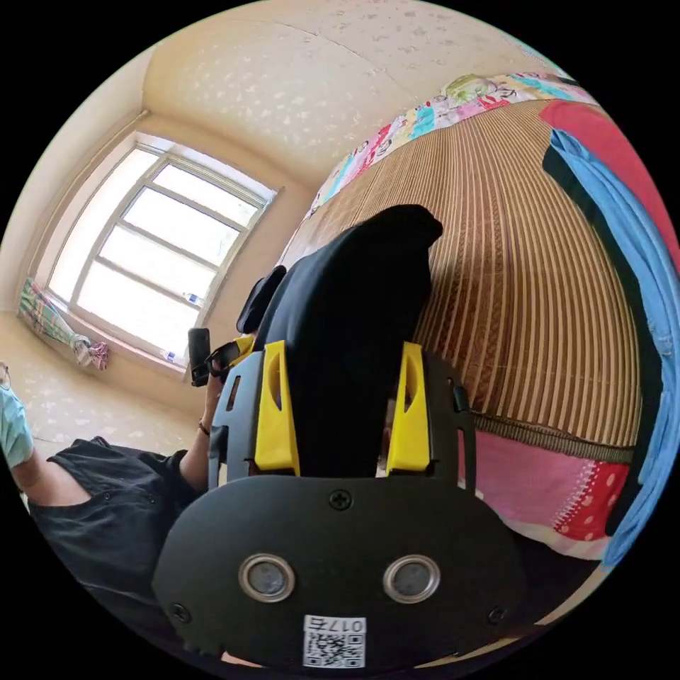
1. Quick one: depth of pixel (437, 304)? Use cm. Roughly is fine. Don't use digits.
twenty centimetres
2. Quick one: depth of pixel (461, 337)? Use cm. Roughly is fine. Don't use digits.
seventeen centimetres
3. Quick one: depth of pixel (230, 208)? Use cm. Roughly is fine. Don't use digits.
one hundred fifty-four centimetres
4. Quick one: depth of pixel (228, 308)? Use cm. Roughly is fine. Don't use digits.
one hundred forty-nine centimetres
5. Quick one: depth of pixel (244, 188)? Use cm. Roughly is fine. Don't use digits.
one hundred fifty-one centimetres
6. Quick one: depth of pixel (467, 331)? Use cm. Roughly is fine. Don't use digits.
sixteen centimetres
